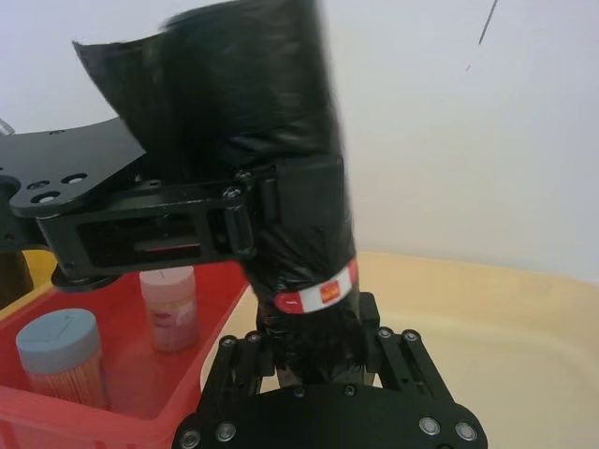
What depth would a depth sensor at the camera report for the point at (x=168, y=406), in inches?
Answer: 8.8
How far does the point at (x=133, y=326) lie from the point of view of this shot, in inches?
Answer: 15.3
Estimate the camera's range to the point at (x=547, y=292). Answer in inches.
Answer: 15.3
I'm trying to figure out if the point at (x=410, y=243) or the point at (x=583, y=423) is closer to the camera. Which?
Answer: point at (x=583, y=423)
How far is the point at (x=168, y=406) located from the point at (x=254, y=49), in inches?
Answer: 8.6
